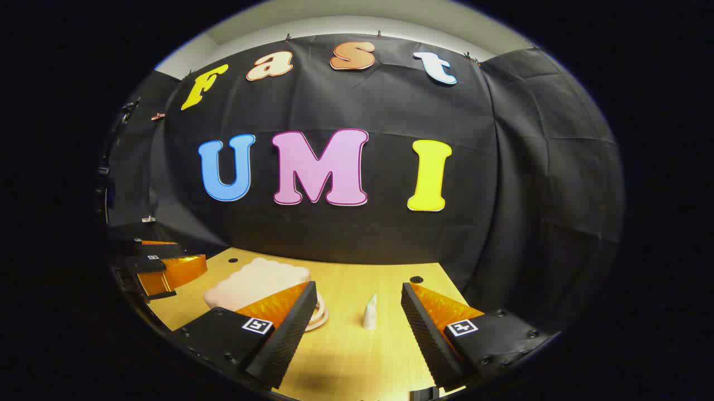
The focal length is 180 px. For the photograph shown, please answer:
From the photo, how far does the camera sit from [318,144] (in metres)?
0.585

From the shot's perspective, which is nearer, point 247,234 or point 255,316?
point 255,316

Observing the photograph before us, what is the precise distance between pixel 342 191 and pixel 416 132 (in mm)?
382

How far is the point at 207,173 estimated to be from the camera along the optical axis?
1.876 feet

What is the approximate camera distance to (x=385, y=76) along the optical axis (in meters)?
0.548

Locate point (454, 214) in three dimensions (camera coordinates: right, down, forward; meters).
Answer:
(0.406, 0.039, 0.675)

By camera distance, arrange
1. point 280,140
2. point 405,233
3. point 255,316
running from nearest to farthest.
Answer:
point 255,316
point 280,140
point 405,233

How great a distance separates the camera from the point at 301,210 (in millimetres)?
654

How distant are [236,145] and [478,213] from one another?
108.5cm

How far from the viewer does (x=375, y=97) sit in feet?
1.857

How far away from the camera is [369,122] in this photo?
23.05 inches

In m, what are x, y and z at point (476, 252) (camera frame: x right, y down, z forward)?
(0.587, 0.263, 0.722)

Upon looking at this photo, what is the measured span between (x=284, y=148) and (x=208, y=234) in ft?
2.114

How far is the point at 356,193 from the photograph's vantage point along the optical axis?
0.633 meters

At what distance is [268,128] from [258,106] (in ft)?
0.488

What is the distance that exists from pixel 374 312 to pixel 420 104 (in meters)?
0.807

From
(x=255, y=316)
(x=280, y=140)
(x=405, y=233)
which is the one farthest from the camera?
(x=405, y=233)

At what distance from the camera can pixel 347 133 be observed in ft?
1.901

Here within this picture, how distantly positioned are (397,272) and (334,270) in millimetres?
269

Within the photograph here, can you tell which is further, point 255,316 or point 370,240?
point 370,240

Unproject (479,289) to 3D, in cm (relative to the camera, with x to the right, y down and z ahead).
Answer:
(63.4, 49.5, 67.0)

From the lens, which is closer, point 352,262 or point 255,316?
point 255,316

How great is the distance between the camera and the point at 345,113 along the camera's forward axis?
572 millimetres
